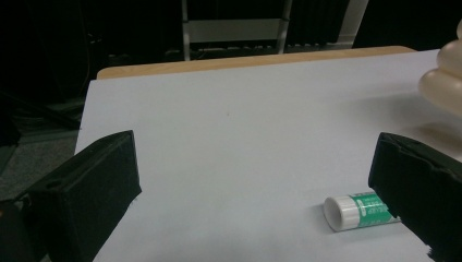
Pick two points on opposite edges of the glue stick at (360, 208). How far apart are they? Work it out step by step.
Real size ~ 2.5 cm
Opposite edges: (358, 193), (363, 226)
Size in pixels = sqrt((363 - 358)**2 + (226 - 193)**2) = 33 px
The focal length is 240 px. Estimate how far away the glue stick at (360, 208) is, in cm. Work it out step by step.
Distance from the camera = focal length * real size / size in pixels = 240 * 2.5 / 33 = 18.2 cm
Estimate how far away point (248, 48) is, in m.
2.120
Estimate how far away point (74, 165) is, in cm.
6.4
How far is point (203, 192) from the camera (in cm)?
21.2
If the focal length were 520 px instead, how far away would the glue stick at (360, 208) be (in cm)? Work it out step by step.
Distance from the camera = focal length * real size / size in pixels = 520 * 2.5 / 33 = 39.4 cm
